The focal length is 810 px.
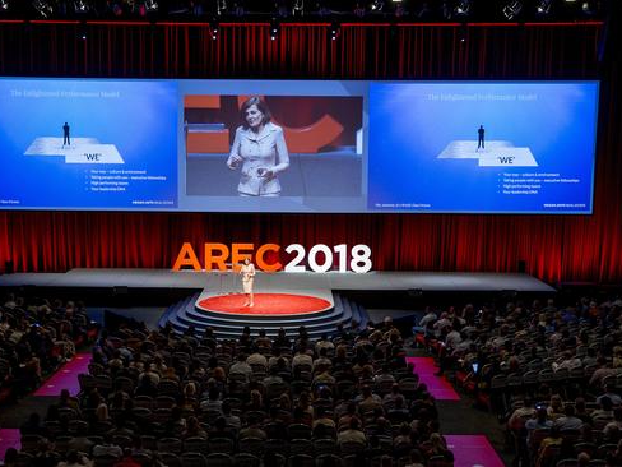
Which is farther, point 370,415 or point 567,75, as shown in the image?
point 567,75

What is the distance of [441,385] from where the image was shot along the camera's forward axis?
16359mm

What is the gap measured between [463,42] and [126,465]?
18604 millimetres

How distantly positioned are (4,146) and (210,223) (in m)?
6.39

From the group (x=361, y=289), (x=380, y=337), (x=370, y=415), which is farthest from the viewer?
(x=361, y=289)

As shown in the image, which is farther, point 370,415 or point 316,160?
point 316,160

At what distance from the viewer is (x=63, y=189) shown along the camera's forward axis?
23.0m

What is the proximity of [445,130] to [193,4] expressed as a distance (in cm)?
786

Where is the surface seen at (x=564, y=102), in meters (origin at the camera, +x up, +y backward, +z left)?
(3.67, -23.16, -7.09)

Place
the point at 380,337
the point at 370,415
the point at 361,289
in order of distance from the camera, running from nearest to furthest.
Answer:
1. the point at 370,415
2. the point at 380,337
3. the point at 361,289

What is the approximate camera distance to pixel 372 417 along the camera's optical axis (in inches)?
454

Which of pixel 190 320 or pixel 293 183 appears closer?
pixel 190 320

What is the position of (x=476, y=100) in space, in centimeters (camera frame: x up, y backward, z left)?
(374, -2308, -463)

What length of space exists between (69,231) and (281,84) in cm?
796

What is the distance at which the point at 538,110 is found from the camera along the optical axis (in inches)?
911

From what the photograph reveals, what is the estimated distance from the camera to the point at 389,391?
1338 cm

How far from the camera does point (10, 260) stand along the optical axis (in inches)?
964

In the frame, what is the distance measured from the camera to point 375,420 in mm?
11400

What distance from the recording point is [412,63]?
24462 millimetres

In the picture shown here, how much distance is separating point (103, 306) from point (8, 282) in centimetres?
295

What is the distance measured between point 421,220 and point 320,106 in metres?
4.88

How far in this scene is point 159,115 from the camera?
75.1ft

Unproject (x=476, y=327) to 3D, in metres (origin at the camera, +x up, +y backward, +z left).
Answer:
(-2.04, -17.89, -3.59)
